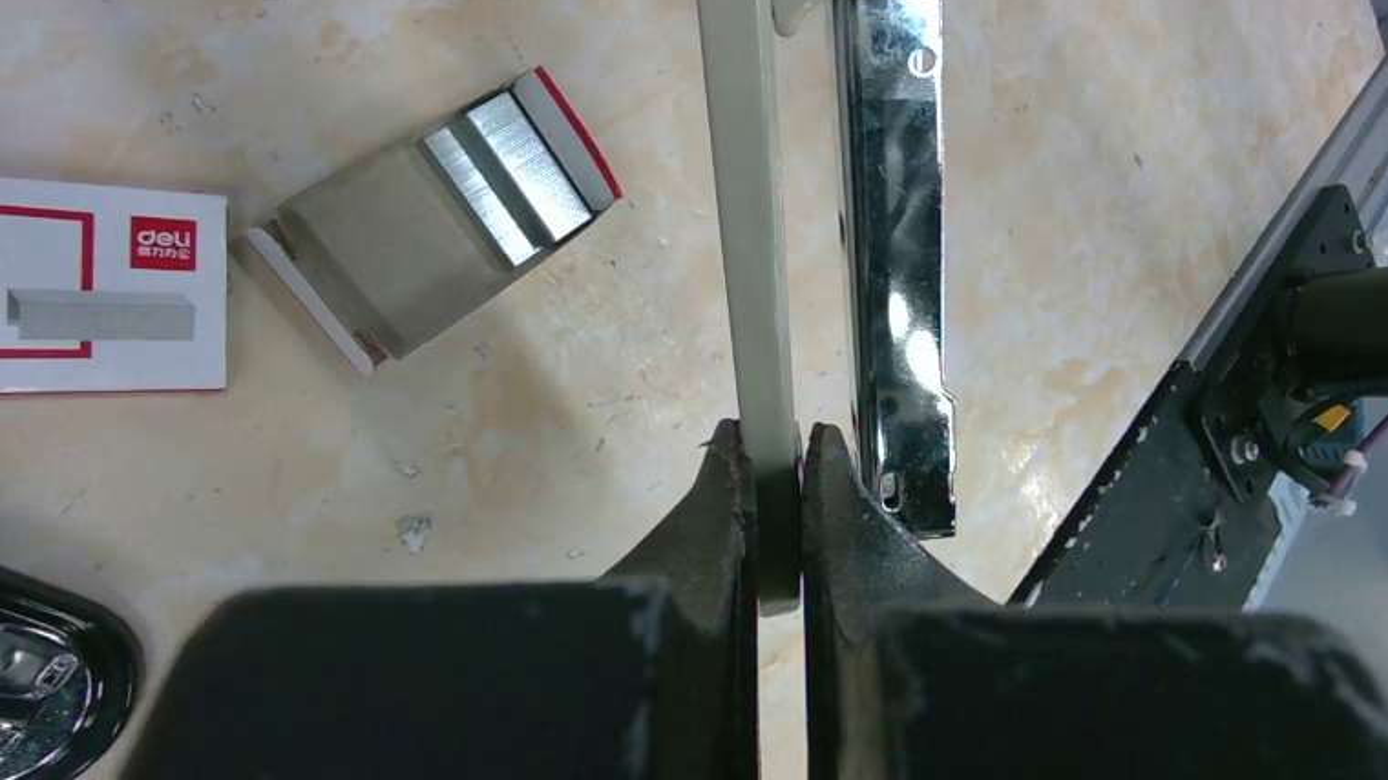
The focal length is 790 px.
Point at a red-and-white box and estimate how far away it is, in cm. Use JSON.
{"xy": [110, 249], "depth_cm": 14.4}
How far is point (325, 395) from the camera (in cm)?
17.3
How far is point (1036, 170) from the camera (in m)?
0.308
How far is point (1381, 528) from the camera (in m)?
0.462
